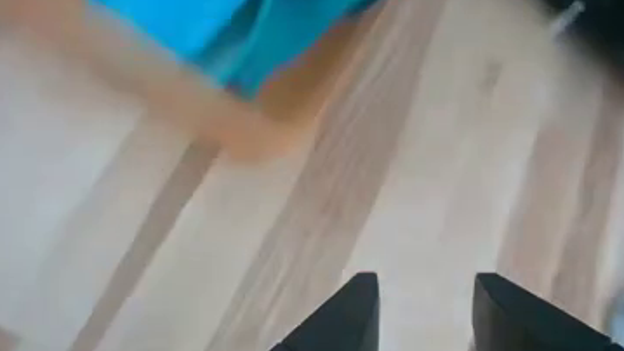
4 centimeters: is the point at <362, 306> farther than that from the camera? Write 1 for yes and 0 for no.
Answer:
1
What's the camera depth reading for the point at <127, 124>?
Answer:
Approximately 30.3 centimeters.
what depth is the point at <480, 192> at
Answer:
Approximately 35.5 centimeters.
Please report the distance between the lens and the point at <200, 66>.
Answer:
Approximately 30.4 centimeters.
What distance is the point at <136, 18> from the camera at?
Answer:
Approximately 29.6 centimeters.
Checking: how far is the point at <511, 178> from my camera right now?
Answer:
Approximately 36.7 centimeters.
